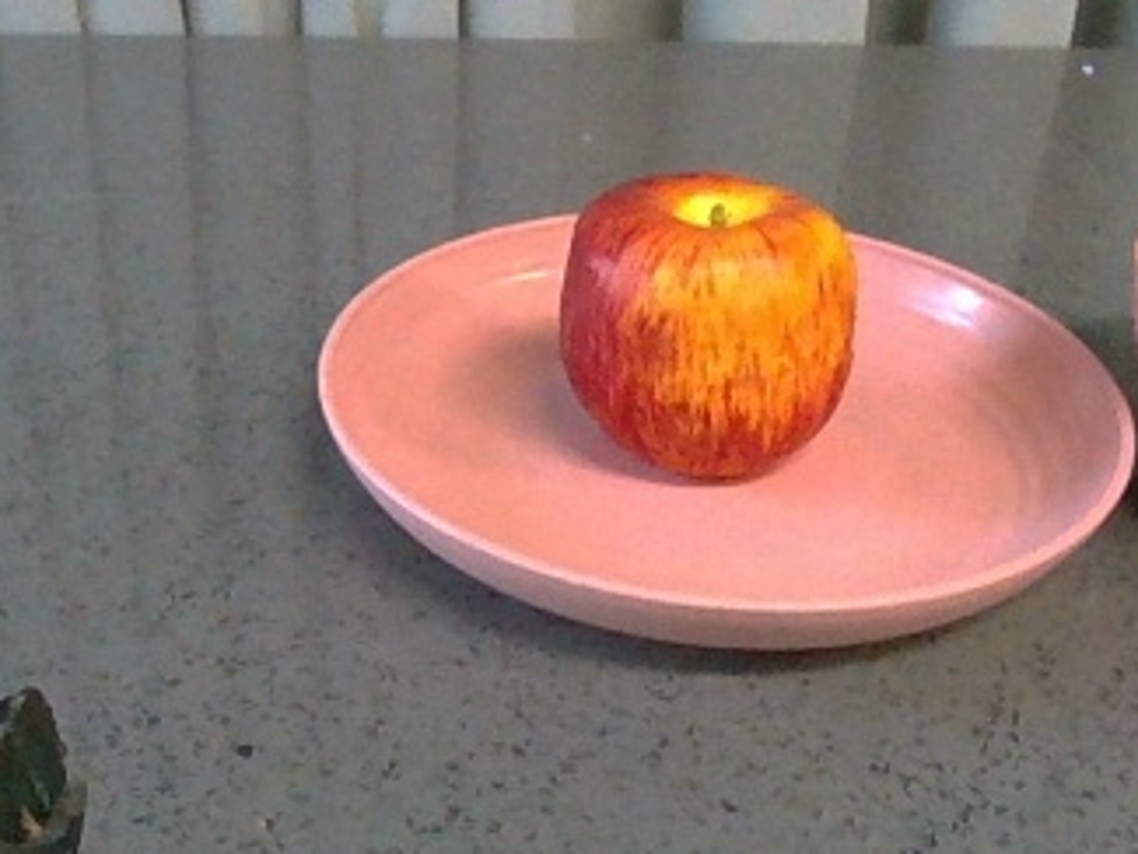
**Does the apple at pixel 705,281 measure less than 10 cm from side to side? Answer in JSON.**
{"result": true}

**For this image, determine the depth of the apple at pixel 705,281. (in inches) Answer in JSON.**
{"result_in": 12.1}

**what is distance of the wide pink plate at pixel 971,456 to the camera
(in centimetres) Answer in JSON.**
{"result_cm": 34.9}

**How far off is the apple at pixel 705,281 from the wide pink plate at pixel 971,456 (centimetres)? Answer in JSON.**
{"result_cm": 9.2}

